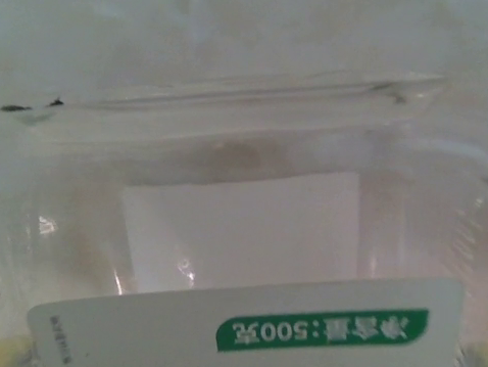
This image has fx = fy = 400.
TCP correction for the white-label bottle seen at (256, 228): Right by 0.0 inches and up by 0.8 inches
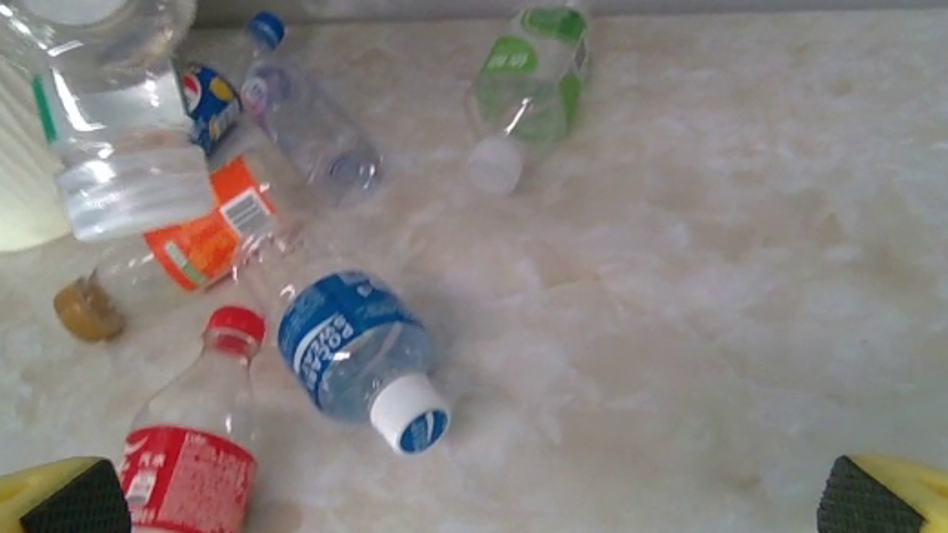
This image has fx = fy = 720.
TCP correction for the seventh bottle seen at (80, 51): Left by 4.2 inches and up by 1.2 inches
